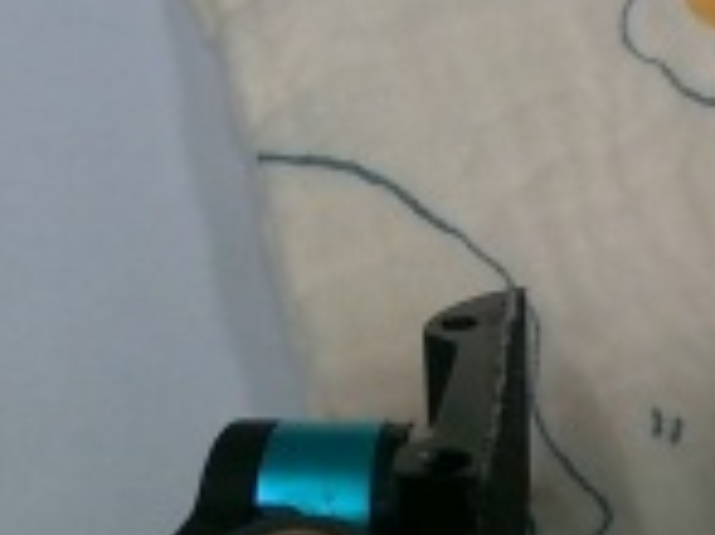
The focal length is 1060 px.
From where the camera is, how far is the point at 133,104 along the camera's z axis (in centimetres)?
15.6

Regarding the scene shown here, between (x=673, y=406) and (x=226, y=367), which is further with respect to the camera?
(x=226, y=367)

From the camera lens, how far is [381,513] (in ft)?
0.257

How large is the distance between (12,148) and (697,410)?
10.1cm

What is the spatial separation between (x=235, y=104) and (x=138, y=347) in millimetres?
37

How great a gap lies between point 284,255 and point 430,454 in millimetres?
65

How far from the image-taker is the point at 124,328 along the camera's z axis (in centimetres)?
13.6

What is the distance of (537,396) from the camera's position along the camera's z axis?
111 mm

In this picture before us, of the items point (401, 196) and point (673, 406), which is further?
point (401, 196)

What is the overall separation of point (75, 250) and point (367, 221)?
0.038 meters

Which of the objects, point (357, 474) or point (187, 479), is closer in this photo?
point (357, 474)

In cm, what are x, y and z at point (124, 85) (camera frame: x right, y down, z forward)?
(-3.1, -2.5, 15.8)

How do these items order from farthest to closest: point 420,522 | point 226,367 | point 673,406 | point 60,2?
1. point 60,2
2. point 226,367
3. point 673,406
4. point 420,522

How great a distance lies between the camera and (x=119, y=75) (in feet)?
0.523

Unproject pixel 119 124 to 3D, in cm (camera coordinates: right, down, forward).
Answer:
(-3.1, -1.9, 15.4)

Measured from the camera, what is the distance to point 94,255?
0.471ft

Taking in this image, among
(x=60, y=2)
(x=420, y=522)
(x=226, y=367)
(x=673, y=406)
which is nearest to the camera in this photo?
(x=420, y=522)

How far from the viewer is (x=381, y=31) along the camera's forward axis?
0.493 feet

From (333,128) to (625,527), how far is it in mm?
67

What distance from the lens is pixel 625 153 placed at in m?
0.129

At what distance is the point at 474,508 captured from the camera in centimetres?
6.9

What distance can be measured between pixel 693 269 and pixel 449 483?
0.196ft

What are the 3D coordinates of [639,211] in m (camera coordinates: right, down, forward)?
(0.034, -0.007, 0.124)
